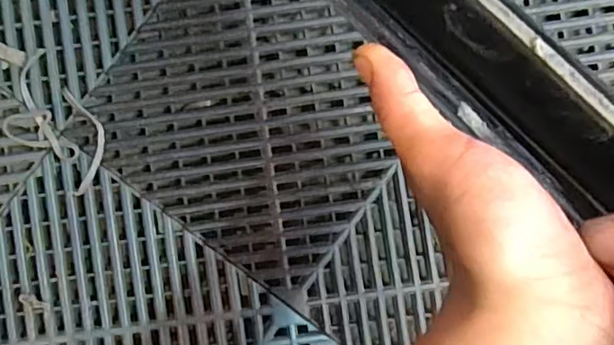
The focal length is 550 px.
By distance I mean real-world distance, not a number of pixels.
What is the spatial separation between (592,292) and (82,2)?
0.344 metres

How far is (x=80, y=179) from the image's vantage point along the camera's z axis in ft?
1.197

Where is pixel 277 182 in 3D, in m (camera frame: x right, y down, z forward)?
(-0.023, 0.007, 0.390)

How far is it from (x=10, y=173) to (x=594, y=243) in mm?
341

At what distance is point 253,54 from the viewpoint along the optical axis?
1.280 feet

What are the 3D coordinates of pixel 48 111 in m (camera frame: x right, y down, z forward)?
(-0.182, -0.043, 0.363)

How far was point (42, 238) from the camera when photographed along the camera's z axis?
0.361 m

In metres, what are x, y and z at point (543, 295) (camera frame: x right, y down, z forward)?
(0.076, 0.041, 0.200)

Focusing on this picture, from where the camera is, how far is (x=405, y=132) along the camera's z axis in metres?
0.224

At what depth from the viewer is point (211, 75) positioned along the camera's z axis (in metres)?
0.389

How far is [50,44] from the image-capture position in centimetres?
36.6

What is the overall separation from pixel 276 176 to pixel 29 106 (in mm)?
180

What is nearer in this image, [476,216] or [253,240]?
[476,216]

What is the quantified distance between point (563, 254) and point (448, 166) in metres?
0.046

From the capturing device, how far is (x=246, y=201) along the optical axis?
15.32 inches

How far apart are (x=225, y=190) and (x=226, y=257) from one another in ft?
0.155

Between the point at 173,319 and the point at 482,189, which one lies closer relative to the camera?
the point at 482,189

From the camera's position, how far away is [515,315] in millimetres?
200

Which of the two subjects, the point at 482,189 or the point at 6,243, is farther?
the point at 6,243

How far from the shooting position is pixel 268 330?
38.3 cm

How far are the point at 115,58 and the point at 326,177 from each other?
0.562ft
